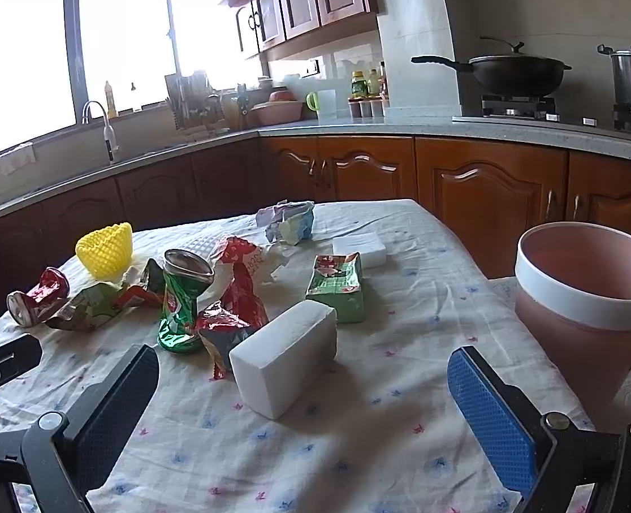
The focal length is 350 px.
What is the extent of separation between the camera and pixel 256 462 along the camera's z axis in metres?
0.177

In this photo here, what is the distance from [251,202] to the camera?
165.5 centimetres

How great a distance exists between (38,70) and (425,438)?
7.679ft

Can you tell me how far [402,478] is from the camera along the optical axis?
15.6 centimetres

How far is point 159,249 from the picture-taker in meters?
0.538

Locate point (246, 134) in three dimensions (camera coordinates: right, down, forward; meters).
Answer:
(-0.324, -0.577, 1.561)

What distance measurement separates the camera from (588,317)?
23.3cm

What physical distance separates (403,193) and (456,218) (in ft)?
0.640

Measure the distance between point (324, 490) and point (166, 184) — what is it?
148.2 cm

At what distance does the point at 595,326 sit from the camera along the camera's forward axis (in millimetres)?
230

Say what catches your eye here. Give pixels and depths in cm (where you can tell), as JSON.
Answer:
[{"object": "pink bin", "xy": [587, 293]}, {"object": "smaller white block", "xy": [359, 248]}, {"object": "crumpled pale wrapper", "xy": [287, 220], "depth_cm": 45.5}, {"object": "white foam block", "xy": [285, 361], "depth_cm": 20.2}]

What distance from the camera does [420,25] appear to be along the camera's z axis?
1031 mm

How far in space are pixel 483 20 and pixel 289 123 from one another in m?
1.303

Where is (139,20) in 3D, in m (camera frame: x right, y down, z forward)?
(-1.100, -1.493, 1.622)

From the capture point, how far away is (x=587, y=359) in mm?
246

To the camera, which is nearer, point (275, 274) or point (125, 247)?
point (275, 274)

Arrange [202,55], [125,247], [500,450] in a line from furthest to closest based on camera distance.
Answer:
[202,55]
[125,247]
[500,450]

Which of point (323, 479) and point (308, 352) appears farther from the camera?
point (308, 352)
